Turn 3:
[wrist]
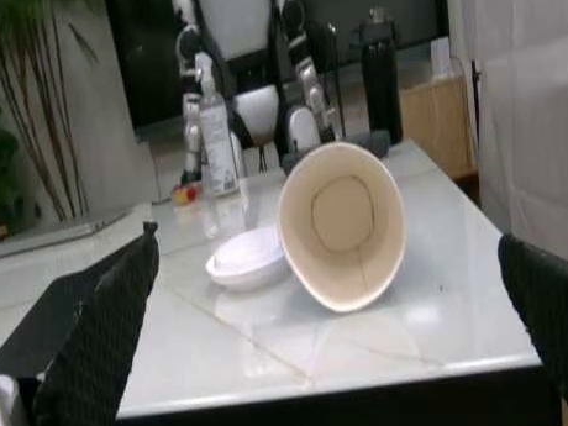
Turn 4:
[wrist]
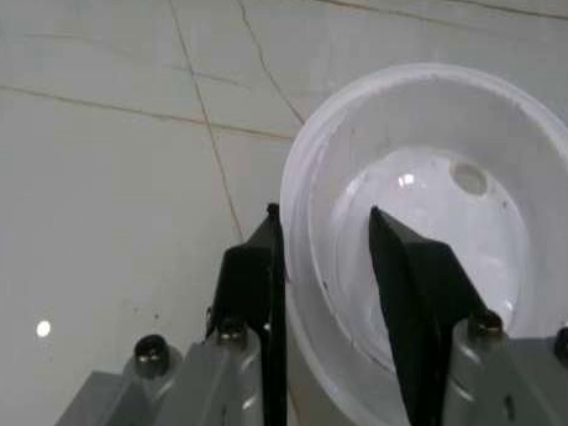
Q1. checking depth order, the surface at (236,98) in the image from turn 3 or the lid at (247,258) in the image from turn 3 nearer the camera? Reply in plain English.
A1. I'd say the lid at (247,258) in the image from turn 3.

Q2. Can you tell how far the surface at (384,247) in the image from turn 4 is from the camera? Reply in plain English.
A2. Estimated at 13.2cm.

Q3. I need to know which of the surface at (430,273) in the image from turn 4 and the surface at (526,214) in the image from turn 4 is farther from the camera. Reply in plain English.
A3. That would be the surface at (526,214) in the image from turn 4.

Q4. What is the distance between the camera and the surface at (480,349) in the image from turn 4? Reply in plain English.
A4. Its depth is about 8.6cm.

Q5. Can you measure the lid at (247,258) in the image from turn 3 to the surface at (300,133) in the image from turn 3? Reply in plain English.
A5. 83.2cm

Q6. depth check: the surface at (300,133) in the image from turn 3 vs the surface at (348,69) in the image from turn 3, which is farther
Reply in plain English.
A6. Farther: the surface at (348,69) in the image from turn 3

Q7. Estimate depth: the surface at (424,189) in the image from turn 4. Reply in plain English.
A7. About 18.4cm from the camera.

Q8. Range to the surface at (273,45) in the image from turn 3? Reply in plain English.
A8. Depth: 117.2cm.

